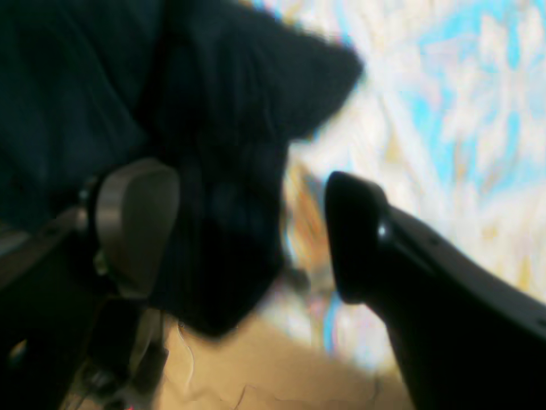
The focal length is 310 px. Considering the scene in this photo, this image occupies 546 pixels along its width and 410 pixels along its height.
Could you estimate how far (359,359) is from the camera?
0.642 feet

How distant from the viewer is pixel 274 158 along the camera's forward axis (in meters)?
0.178

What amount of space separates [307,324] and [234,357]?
0.059 metres

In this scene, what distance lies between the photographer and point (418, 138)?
16.8 centimetres

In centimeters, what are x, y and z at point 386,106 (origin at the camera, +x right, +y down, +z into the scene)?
(5.8, -5.1, 16.8)

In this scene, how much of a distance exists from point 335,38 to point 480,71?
0.070 meters

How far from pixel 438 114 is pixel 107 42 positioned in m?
0.181

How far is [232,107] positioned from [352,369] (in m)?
0.173

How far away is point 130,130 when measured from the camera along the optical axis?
0.593 ft

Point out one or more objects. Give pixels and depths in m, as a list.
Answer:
- T-shirt (226, 113): 0.174 m

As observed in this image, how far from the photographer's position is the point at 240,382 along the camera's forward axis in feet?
0.707

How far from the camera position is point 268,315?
0.661ft

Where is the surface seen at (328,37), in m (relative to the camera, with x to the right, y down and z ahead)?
(0.028, -0.086, 0.165)

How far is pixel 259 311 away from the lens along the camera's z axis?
20.2 centimetres

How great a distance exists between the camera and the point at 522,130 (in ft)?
0.529
